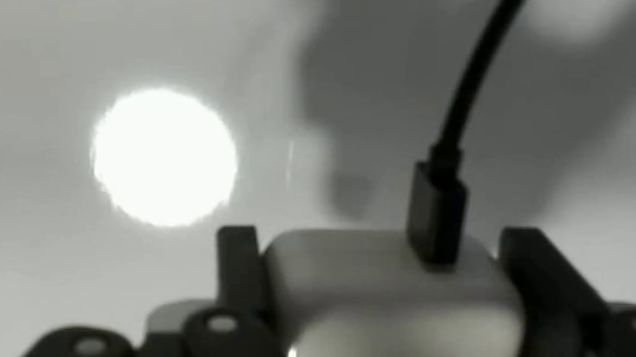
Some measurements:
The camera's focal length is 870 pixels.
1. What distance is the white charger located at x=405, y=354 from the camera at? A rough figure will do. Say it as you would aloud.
One hundred forty-four millimetres.
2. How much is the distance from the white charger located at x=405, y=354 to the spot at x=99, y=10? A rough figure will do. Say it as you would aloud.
One hundred one millimetres.
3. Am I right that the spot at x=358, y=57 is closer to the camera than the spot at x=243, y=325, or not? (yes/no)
No.
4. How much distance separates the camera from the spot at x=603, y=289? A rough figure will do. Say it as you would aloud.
Two hundred fourteen millimetres.
